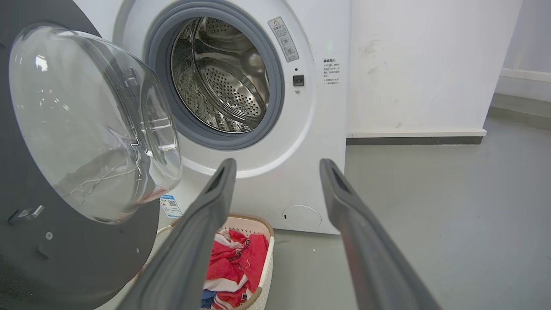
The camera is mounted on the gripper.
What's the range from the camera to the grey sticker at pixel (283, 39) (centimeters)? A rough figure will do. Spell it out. Forty-one centimetres
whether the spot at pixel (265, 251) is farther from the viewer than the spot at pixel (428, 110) No
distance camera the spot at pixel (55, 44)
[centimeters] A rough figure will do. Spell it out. Twenty-four centimetres
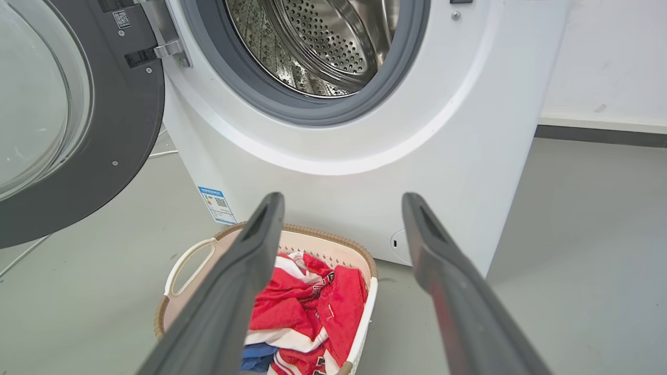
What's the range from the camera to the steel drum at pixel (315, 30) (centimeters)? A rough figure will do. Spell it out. Seventy-five centimetres
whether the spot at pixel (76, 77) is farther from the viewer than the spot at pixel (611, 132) No
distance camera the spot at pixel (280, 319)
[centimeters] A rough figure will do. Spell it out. Forty-seven centimetres
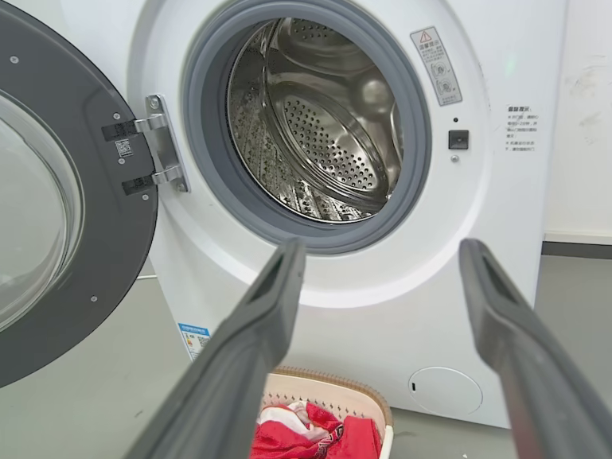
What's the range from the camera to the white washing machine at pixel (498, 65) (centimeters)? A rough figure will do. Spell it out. Thirty-five centimetres
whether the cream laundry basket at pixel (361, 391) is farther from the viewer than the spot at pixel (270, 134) No
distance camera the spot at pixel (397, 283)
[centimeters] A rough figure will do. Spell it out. Fifty-four centimetres
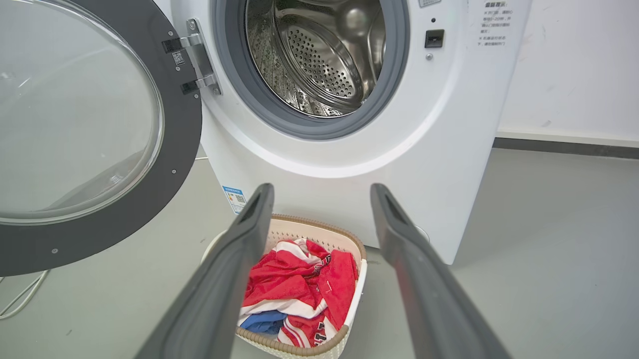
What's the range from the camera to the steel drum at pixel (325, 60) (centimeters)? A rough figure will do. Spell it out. Seventy-seven centimetres
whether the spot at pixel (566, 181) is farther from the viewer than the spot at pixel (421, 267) Yes
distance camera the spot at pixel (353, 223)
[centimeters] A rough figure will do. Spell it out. Fifty-eight centimetres
